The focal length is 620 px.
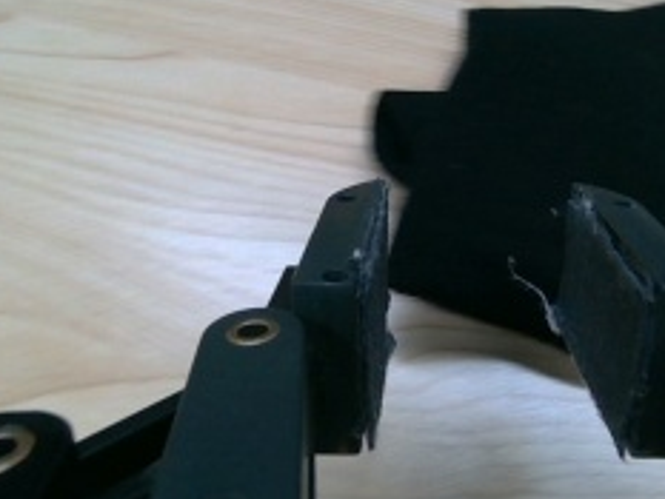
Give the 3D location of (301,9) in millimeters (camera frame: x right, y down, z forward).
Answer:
(-11, -84, 216)

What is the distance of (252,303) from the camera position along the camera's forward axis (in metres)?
0.159

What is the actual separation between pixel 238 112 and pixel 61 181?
52 millimetres

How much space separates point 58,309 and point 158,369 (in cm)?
3.2

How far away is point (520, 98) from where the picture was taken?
0.177m

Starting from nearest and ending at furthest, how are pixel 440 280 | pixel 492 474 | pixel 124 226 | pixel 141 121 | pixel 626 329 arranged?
pixel 626 329 < pixel 492 474 < pixel 440 280 < pixel 124 226 < pixel 141 121

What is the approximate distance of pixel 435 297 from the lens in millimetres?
151

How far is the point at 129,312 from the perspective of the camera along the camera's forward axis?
0.530 ft

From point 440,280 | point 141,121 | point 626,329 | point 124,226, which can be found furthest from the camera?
point 141,121

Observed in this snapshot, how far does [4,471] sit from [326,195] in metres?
0.122

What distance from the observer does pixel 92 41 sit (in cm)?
21.8

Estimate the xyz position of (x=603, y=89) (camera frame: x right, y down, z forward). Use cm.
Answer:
(8.2, -4.8, 17.5)

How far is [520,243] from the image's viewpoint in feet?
0.491

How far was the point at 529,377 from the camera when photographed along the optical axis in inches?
5.49

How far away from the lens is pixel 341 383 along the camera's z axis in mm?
77

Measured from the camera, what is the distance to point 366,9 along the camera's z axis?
0.213 meters

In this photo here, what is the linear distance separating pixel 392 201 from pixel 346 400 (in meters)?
0.098

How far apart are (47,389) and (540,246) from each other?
0.120 meters

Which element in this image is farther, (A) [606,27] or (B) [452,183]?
(A) [606,27]

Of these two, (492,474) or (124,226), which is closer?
(492,474)

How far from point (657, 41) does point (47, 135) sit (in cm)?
19.3

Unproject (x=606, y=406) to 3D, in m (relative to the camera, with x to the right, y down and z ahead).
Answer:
(0.037, 0.021, 0.080)

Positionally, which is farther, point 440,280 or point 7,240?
point 7,240
